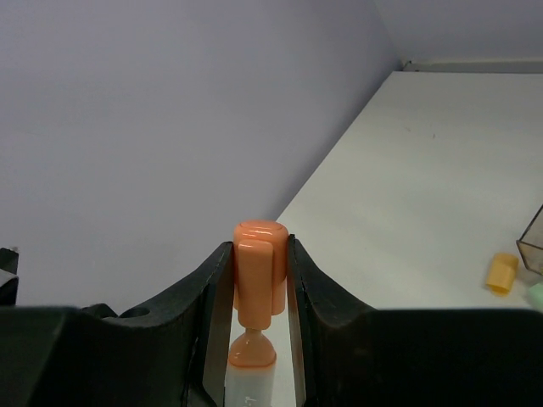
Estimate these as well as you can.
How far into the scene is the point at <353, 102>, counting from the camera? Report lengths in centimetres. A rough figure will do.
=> Approx. 68 centimetres.
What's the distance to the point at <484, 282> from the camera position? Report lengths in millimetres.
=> Approx. 369 millimetres.
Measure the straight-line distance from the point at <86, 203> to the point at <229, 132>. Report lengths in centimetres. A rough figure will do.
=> Approx. 25 centimetres.
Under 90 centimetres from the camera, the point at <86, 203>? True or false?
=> True.
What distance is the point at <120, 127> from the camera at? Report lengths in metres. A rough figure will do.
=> Approx. 0.48 metres.
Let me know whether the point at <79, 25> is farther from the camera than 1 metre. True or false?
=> False.
